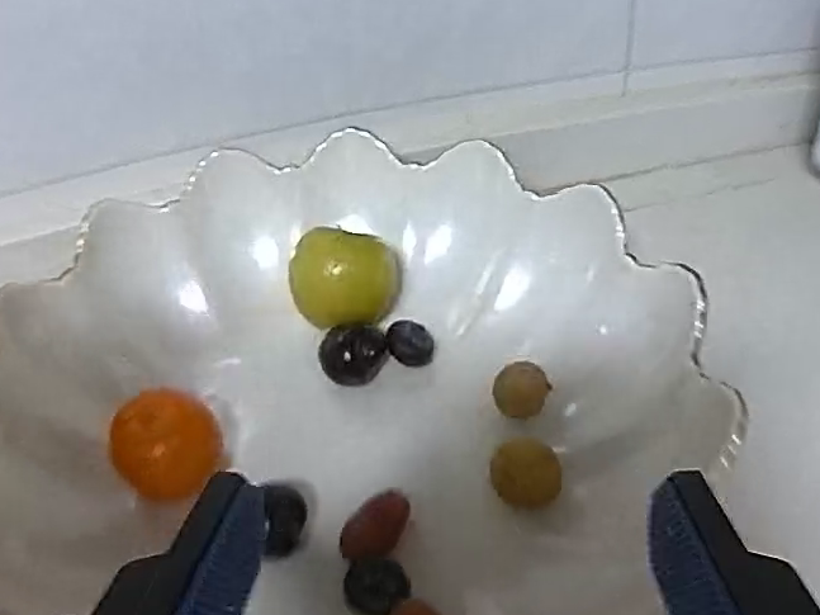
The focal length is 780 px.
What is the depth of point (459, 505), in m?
0.28
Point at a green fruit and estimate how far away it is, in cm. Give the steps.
Position in the image: (341, 279)
Edges: (288, 278), (399, 278)
Span in pixels = 399 - 288 = 111 px
True span: about 4.8 cm
Distance from the camera = focal length * true span / span in pixels = 780 * 4.8 / 111 = 33.7 cm
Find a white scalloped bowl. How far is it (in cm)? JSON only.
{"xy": [179, 291], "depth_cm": 33.7}
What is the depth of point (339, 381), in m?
0.32
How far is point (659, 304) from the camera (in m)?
0.28
